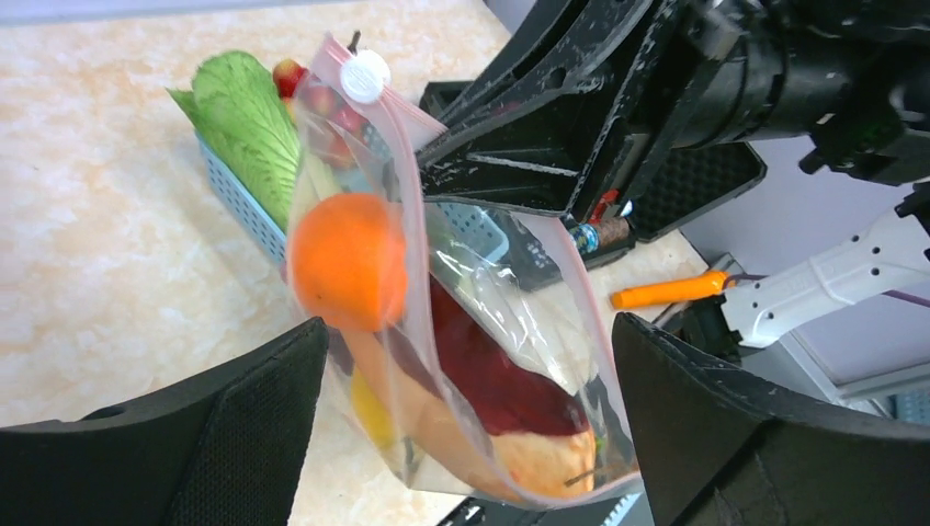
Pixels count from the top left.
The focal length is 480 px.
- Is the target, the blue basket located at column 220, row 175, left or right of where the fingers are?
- left
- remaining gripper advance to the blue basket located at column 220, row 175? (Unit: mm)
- approximately 293 millimeters
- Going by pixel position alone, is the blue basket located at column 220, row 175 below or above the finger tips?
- above
